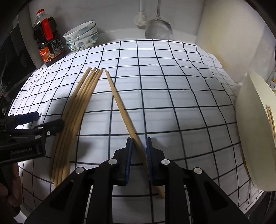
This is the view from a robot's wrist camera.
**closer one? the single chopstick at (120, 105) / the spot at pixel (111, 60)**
the single chopstick at (120, 105)

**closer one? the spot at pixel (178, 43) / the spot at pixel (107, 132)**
the spot at pixel (107, 132)

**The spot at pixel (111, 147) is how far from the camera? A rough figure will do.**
about 126 mm

